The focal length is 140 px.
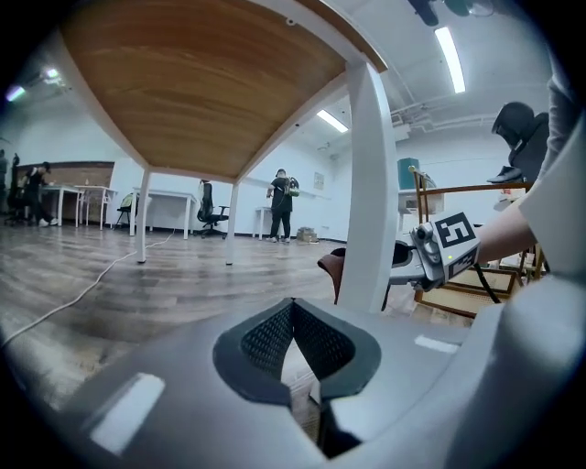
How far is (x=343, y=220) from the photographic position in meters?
4.255

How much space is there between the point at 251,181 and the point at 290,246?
1960 millimetres

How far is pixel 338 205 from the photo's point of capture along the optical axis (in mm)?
4442

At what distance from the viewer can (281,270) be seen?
3.641ft

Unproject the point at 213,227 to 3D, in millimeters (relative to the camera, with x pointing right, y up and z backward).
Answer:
(-1748, 92, -2862)

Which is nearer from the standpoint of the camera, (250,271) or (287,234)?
(250,271)

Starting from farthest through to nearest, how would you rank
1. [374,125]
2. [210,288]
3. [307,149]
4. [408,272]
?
[307,149], [210,288], [408,272], [374,125]

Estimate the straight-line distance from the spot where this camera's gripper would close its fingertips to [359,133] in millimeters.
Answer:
221

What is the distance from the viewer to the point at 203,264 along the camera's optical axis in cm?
98.5

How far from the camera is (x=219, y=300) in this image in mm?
548

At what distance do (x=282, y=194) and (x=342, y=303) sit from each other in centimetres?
279.8

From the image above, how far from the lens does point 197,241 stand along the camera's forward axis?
1.927 m

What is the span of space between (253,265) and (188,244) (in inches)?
46.44

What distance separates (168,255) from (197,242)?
887 mm

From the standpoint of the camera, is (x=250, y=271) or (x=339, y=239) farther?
(x=339, y=239)

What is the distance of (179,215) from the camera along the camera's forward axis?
2.486 m

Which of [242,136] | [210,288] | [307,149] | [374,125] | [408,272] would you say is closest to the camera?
[374,125]

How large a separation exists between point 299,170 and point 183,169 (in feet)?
11.552

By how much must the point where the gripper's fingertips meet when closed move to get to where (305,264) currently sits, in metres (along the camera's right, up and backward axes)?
(0.129, -0.278, -1.269)

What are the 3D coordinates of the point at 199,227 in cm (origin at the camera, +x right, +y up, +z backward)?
(-203.8, 9.0, -271.3)

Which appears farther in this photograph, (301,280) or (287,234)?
(287,234)

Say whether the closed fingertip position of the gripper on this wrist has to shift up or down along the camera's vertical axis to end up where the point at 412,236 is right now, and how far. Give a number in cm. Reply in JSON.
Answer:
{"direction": "up", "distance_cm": 4.4}

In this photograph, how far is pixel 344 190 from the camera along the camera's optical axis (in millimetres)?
4249

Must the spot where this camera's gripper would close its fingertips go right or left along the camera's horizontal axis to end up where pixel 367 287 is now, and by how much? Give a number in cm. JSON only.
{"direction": "right", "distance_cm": 8.6}

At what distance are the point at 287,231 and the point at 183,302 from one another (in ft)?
8.672

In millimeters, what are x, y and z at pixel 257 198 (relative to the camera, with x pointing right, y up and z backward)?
(-864, 849, -3396)

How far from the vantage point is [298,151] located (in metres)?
3.809
